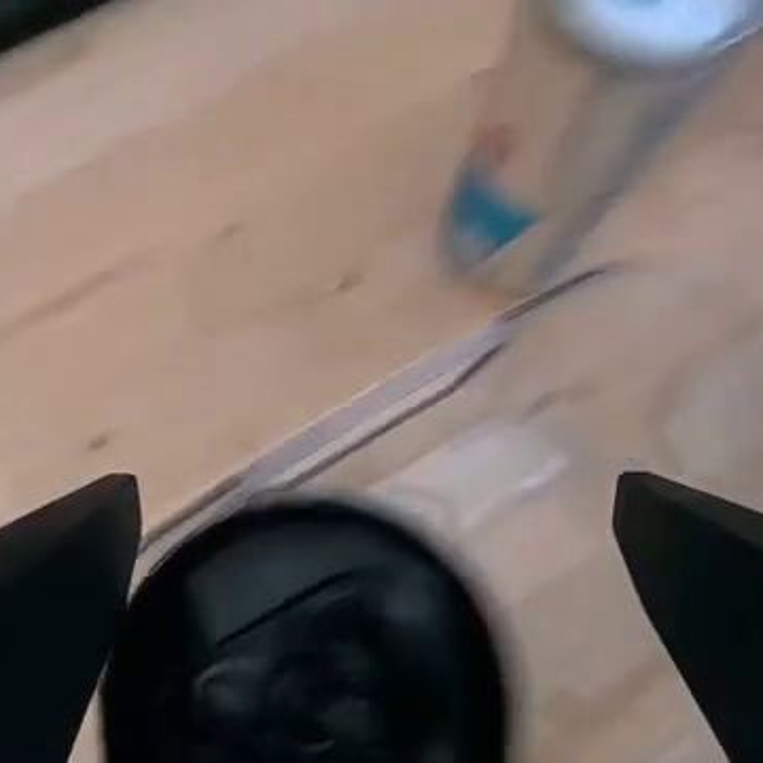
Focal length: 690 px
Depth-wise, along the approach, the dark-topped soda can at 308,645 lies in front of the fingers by 0.100 metres.
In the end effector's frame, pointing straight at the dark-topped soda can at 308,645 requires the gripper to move down.
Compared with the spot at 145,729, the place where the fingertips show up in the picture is higher.
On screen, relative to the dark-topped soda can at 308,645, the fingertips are higher.
